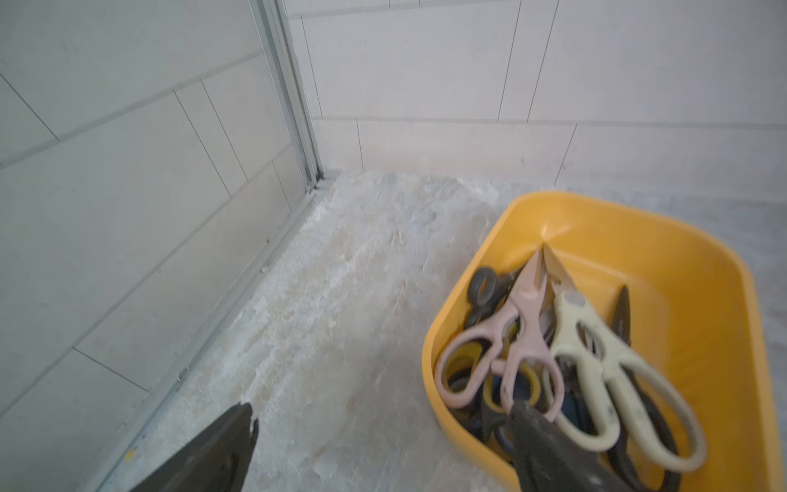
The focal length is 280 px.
To tow the yellow storage box @ x=703, y=276 toward the nearer side edge of the picture, do you pull it right?
A) yes
B) no
Answer: A)
In photo terms, if a rope tied to the scissors @ x=527, y=337 is pulled rightwards, does the scissors @ x=527, y=337 move away from the centre or toward the centre?
A) toward the centre
B) away from the centre
Answer: B)
